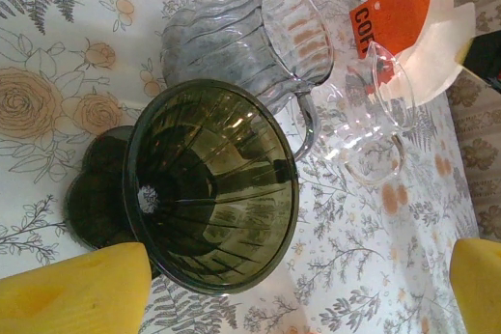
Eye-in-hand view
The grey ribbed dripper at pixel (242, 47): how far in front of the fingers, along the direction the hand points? 15.9 centimeters from the fingertips.
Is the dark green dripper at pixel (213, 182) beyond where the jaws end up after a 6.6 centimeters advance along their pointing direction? Yep
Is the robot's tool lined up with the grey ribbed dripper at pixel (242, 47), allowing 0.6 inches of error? Nope
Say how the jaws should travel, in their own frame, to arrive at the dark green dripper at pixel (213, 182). It's 5.3 centimeters left, 6.7 centimeters down and 12.7 centimeters forward.
